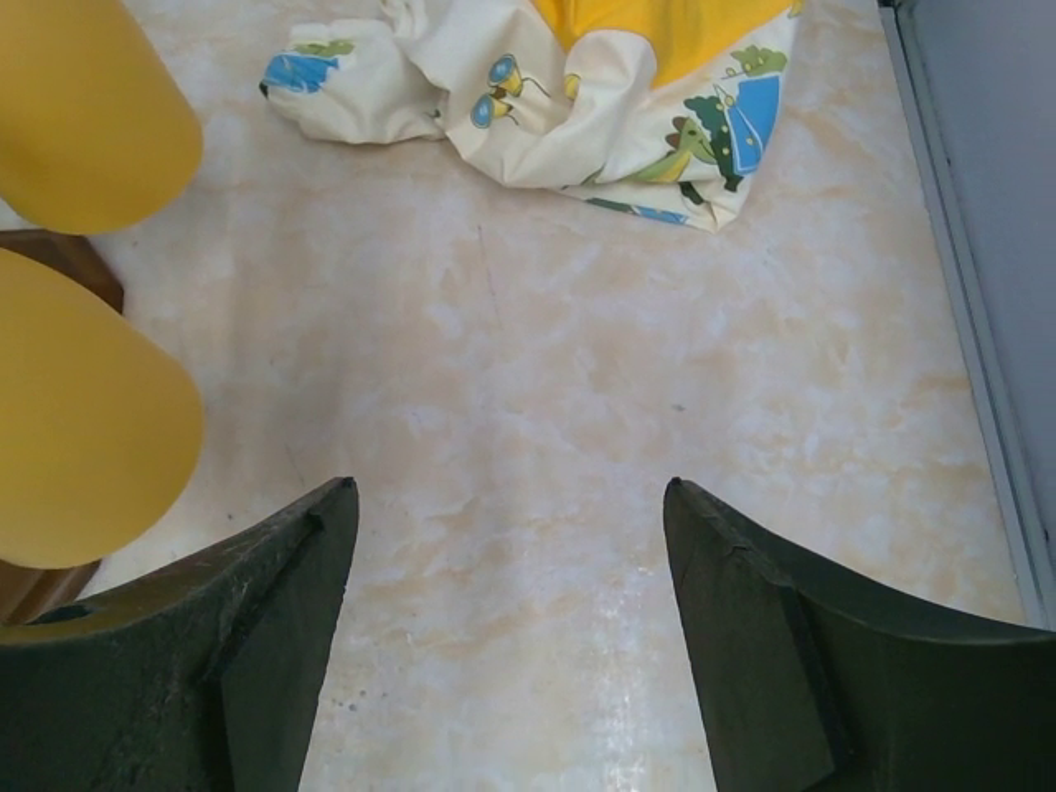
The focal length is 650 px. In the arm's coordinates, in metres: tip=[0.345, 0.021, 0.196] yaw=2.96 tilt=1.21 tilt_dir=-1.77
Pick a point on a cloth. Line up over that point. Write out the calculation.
Cloth: pixel (606, 103)
Where the gripper would land: (498, 564)
Gap right in the picture ≈ 0.048 m
Gap up in the picture ≈ 0.210 m
Picture right, in the arm's axes = (cos(yaw), sin(yaw)) = (cos(2.96), sin(2.96)) = (-0.984, 0.181)
Picture up, in the arm's axes = (-sin(yaw), cos(yaw)) = (-0.181, -0.984)
Move = gap right * picture right + gap up * picture up = 0.048 * (-0.984, 0.181) + 0.210 * (-0.181, -0.984) = (-0.085, -0.198) m
Goal = tip + move = (0.345, 0.021) + (-0.085, -0.198) = (0.260, -0.177) m
Length of the move = sqrt((-0.085)^2 + (-0.198)^2) = 0.215 m
Lined up already (within 0.02 m)? 0.215 >= 0.02, so no
